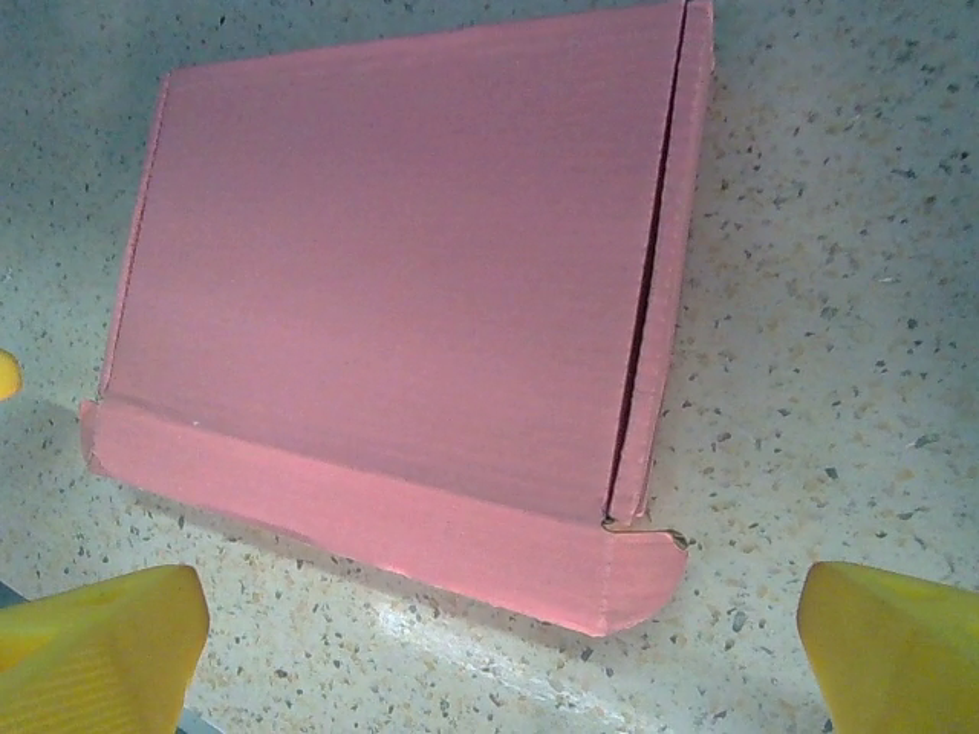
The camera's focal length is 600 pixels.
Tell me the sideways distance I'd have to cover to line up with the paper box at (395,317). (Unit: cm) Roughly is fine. That's 3 cm to the left.
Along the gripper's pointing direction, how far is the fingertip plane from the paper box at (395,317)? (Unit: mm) 91 mm more.
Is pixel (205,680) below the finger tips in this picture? Yes.
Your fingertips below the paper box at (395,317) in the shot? Yes.
